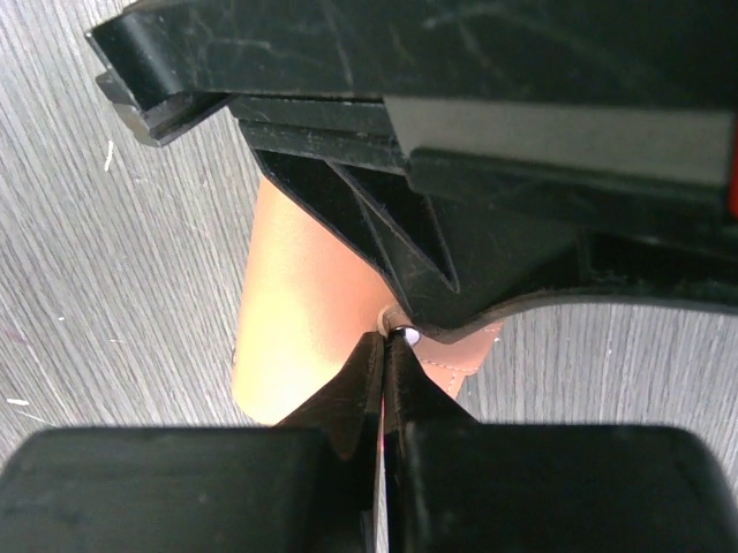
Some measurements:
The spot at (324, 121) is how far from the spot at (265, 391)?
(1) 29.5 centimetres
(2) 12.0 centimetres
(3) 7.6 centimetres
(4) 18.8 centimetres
2
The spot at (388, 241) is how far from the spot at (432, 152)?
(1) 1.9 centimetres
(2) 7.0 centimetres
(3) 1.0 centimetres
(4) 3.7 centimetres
2
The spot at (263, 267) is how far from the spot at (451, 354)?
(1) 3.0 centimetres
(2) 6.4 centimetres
2
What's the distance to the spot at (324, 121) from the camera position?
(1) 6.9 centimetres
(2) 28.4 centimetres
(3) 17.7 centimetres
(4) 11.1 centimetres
1
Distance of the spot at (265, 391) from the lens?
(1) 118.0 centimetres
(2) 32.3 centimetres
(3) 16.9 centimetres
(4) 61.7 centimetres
3
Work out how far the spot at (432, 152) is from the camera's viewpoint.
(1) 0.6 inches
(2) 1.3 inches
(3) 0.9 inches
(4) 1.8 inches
4
